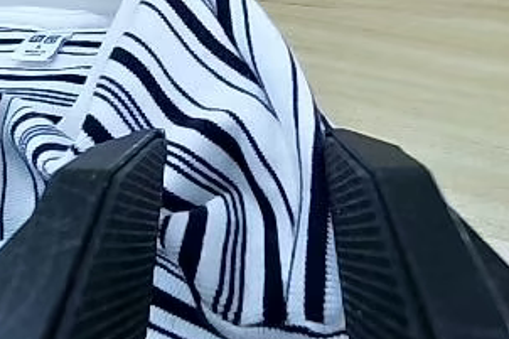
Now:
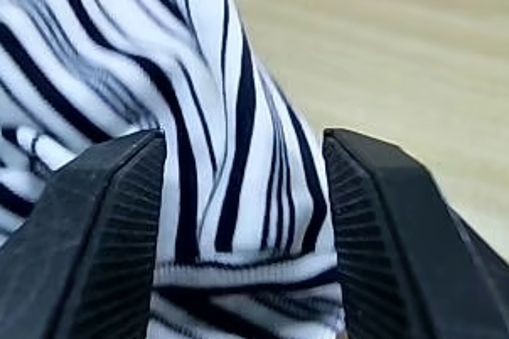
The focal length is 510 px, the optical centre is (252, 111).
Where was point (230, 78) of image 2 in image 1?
[302, 130]
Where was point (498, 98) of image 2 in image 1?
out of view
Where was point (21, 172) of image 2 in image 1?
hidden
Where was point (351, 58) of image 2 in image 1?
[423, 89]
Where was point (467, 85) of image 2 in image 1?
out of view
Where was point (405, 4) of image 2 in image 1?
[476, 20]
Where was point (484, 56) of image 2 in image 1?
out of view
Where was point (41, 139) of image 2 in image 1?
hidden
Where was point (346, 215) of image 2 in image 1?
on the gripper
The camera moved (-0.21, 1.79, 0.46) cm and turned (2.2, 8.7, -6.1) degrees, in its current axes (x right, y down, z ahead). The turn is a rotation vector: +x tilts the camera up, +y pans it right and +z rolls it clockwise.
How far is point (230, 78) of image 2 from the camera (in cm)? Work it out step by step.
In image 1: (302, 130)
Lens distortion: small
Without the rotation = (302, 130) rotated by (-2.2, -8.7, 6.1) degrees = (221, 151)
Disparity in y = 151 − 78 = 73 px
Pixels from centre = 151 − 111 = 40 px
Depth = (focal length × move down − pixels from centre × move ahead) ÷ disparity = (510 × 1.79 − 40 × 0.46) ÷ 73 = (912.9 − 18.4) ÷ 73 = 894.5 ÷ 73 = 12.3 cm
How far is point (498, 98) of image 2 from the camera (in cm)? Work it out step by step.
In image 1: out of view, so can't triangulate
Estimated depth ≈ 12.9 cm
